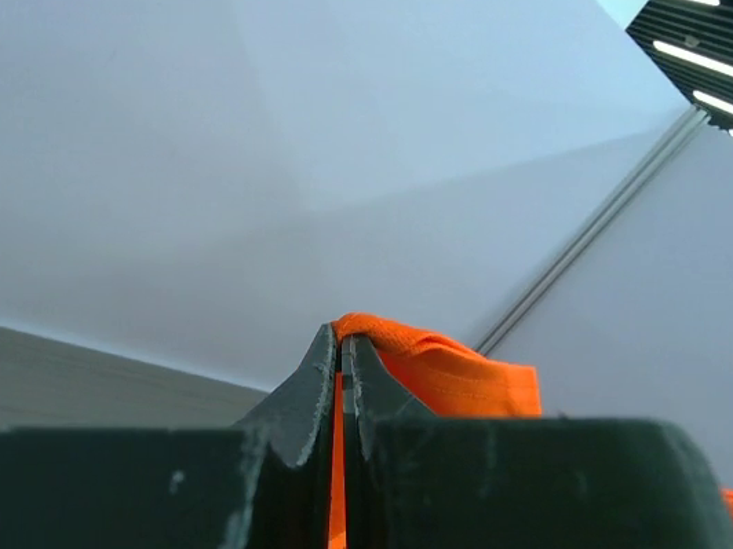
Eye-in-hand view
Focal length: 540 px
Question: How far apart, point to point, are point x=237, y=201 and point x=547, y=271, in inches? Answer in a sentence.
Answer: As the crow flies, point x=237, y=201 to point x=547, y=271 is 27.2 inches.

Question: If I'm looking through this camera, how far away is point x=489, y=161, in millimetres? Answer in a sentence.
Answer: The distance between the lens and point x=489, y=161 is 978 millimetres.

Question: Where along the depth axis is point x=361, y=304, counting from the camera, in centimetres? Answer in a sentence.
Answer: Point x=361, y=304 lies at roughly 108.7 centimetres from the camera.

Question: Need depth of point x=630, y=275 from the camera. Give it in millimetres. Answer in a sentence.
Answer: The z-distance from the camera to point x=630, y=275 is 1055 millimetres.

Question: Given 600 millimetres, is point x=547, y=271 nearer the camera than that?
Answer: no

